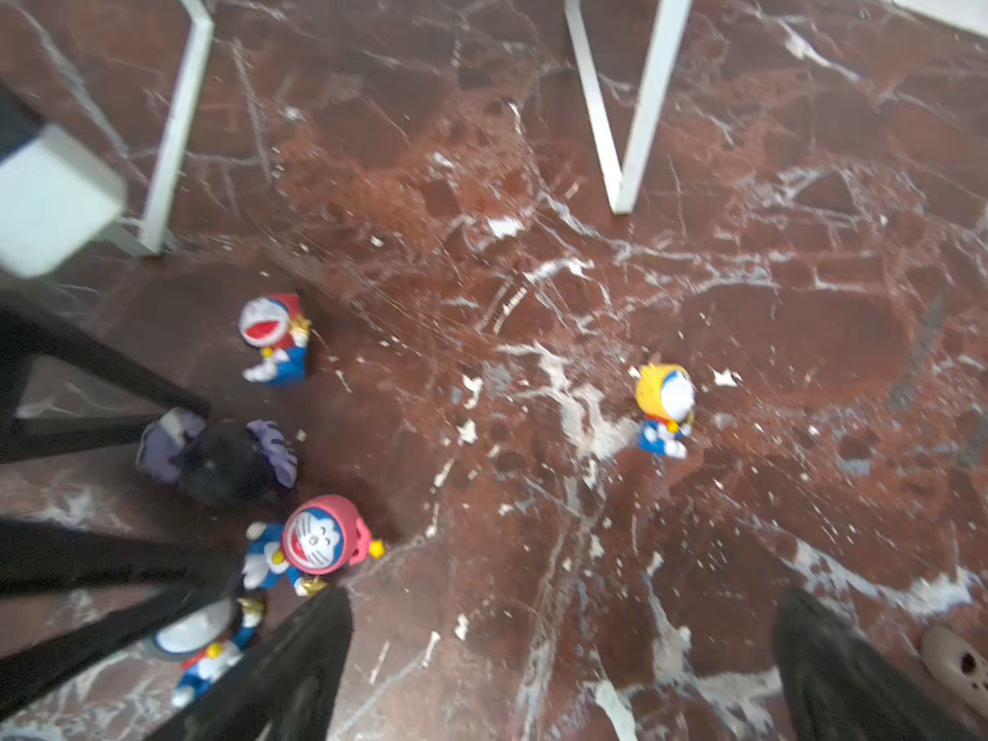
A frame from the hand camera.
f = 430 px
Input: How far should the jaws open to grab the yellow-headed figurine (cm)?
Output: 2.5 cm
